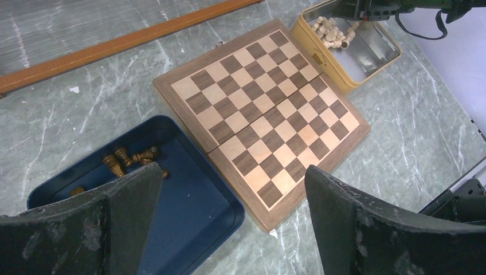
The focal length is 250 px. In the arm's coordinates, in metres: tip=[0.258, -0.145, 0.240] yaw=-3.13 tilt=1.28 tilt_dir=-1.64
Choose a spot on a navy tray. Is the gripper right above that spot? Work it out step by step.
Navy tray: pixel (199, 211)
Where the gripper would land: (192, 208)
Offset right in the picture ≈ 0.010 m
Offset up in the picture ≈ -0.005 m
Picture right, in the arm's axes = (cos(yaw), sin(yaw)) = (cos(-3.13), sin(-3.13)) = (-1.000, -0.012)
Picture up, in the arm's axes = (-sin(yaw), cos(yaw)) = (0.012, -1.000)
Move = offset right × picture right + offset up × picture up = 0.010 × (-1.000, -0.012) + (-0.005) × (0.012, -1.000) = (-0.010, 0.005) m
Target = tip + move = (0.258, -0.145) + (-0.010, 0.005) = (0.248, -0.140) m
Distance to move = √((-0.010)² + 0.005²) = 0.011 m
Lined up (within 0.02 m)? 0.011 < 0.02, so yes
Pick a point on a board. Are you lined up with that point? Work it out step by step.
Board: pixel (272, 122)
Where the gripper would land: (192, 208)
Offset right in the picture ≈ 0.117 m
Offset up in the picture ≈ 0.141 m
Picture right, in the arm's axes = (cos(yaw), sin(yaw)) = (cos(-3.13), sin(-3.13)) = (-1.000, -0.012)
Picture up, in the arm's axes = (-sin(yaw), cos(yaw)) = (0.012, -1.000)
Move = offset right × picture right + offset up × picture up = 0.117 × (-1.000, -0.012) + 0.141 × (0.012, -1.000) = (-0.115, -0.142) m
Target = tip + move = (0.258, -0.145) + (-0.115, -0.142) = (0.143, -0.287) m
Distance to move = √((-0.115)² + (-0.142)²) = 0.183 m
Lined up (within 0.02 m)? 0.183 ≥ 0.02, so no
